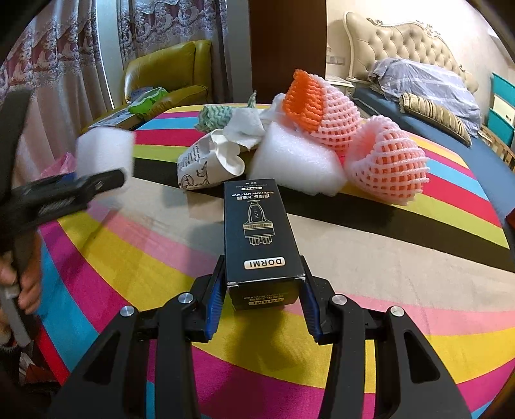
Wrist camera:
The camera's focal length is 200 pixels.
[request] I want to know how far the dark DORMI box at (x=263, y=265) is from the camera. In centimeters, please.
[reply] roughly 9.3 centimeters
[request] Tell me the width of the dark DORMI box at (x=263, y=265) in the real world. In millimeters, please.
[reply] roughly 37 millimeters
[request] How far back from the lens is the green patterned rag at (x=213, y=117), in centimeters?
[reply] roughly 19.6 centimeters
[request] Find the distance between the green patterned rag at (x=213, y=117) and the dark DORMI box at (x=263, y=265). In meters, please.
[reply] roughly 0.174 meters
